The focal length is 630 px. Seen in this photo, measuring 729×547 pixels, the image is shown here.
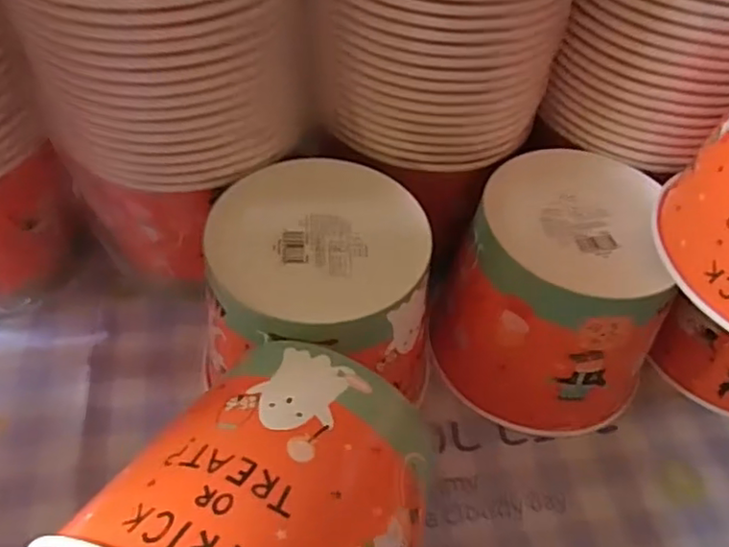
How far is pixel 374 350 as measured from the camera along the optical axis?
352mm

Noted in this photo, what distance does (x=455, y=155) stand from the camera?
1.286ft

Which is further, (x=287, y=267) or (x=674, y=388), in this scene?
(x=674, y=388)

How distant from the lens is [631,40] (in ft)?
1.239

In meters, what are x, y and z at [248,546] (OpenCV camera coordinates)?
(-0.043, 0.101, 0.234)

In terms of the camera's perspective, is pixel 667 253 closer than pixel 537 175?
Yes

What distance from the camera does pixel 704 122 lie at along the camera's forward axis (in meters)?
0.381

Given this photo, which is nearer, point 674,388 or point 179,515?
point 179,515

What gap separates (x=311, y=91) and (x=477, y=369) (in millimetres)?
213

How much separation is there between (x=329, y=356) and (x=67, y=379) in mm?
230

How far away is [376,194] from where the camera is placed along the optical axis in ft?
1.286

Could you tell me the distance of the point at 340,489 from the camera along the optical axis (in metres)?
0.266

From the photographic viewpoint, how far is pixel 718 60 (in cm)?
36.0

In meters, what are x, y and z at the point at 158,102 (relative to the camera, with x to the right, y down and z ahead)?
(-0.111, -0.092, 0.341)

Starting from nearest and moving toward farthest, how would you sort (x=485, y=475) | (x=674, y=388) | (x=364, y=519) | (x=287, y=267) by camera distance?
(x=364, y=519) → (x=287, y=267) → (x=485, y=475) → (x=674, y=388)

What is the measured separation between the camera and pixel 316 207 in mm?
390

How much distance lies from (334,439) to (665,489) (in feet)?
0.866

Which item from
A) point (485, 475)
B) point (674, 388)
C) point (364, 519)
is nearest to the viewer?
point (364, 519)

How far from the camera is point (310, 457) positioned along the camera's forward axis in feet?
0.885

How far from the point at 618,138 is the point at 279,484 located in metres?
0.315

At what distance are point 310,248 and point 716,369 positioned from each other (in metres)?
0.302

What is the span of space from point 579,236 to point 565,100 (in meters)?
0.098

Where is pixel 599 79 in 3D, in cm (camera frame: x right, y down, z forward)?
(15.2, -12.5, 40.2)
